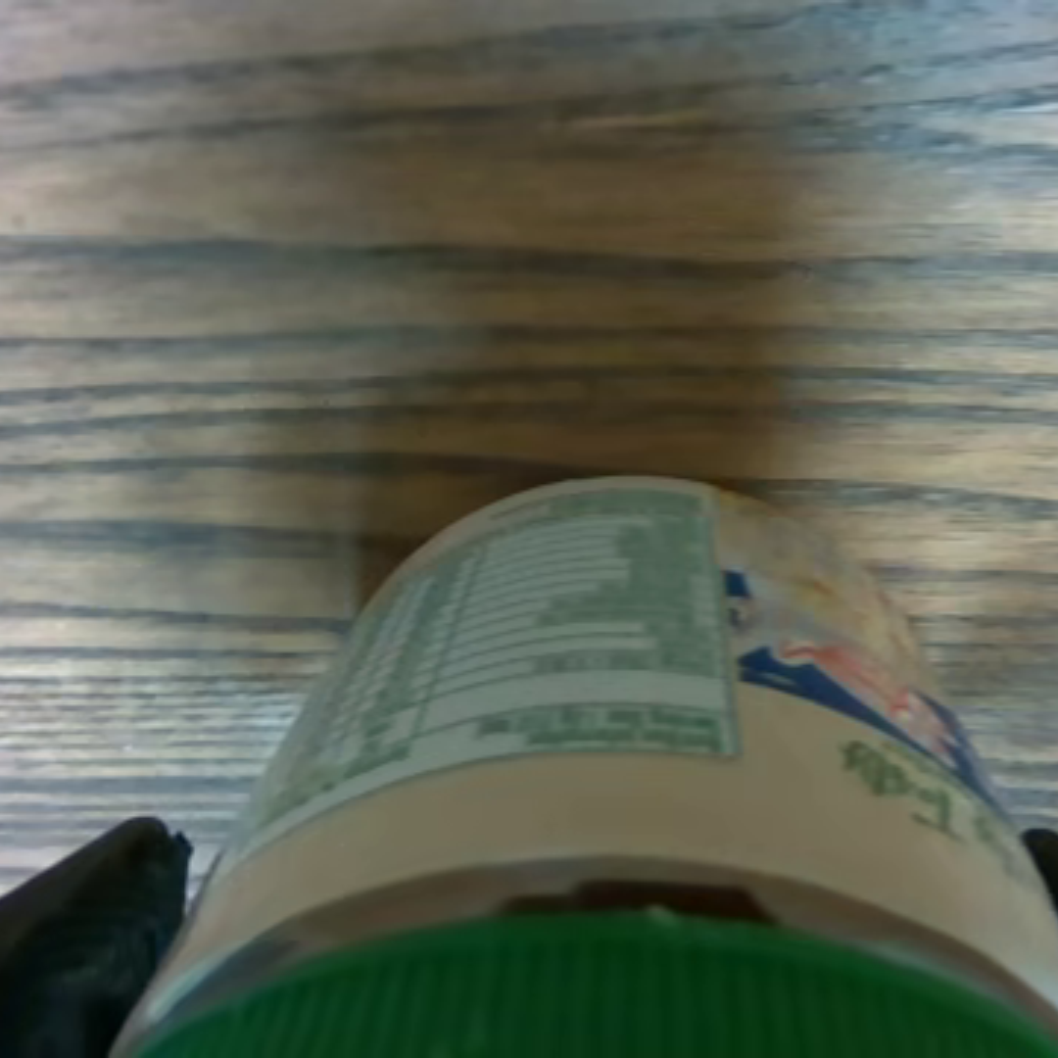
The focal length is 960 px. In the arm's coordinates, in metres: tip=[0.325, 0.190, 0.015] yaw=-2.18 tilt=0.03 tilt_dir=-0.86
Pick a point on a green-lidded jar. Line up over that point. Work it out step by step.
Green-lidded jar: pixel (621, 836)
Spot straight below the gripper: (615, 746)
Offset right in the image: about 0.000 m
Offset up in the image: about 0.031 m (as if seen from straight overhead; perspective puts the point's pixel below the landing spot)
Image right, in the arm's axes = (cos(yaw), sin(yaw)) = (cos(-2.18), sin(-2.18)) = (-0.572, -0.820)
Image up, in the arm's axes = (-sin(yaw), cos(yaw)) = (0.820, -0.572)
Move = offset right * image right + offset up * image up = 0.000 * (-0.572, -0.820) + 0.031 * (0.820, -0.572) = (0.025, -0.018) m
New position = tip + move = (0.325, 0.190) + (0.025, -0.018) = (0.350, 0.172) m
Distance to move = sqrt(0.025^2 + (-0.018)^2) = 0.031 m
Already lined up (within 0.02 m)? 0.031 >= 0.02, so no
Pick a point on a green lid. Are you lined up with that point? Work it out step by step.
Green lid: pixel (598, 985)
Spot straight below the gripper: (615, 746)
Offset right in the image: about -0.001 m
Offset up in the image: about 0.029 m (as if seen from straight overhead; perspective puts the point's pixel below the landing spot)
Image right, in the arm's axes = (cos(yaw), sin(yaw)) = (cos(-2.18), sin(-2.18)) = (-0.572, -0.820)
Image up, in the arm's axes = (-sin(yaw), cos(yaw)) = (0.820, -0.572)
Move = offset right * image right + offset up * image up = -0.001 * (-0.572, -0.820) + 0.029 * (0.820, -0.572) = (0.024, -0.016) m
New position = tip + move = (0.325, 0.190) + (0.024, -0.016) = (0.349, 0.174) m
Distance to move = sqrt(0.024^2 + (-0.016)^2) = 0.029 m
Lined up (within 0.02 m)? 0.029 >= 0.02, so no
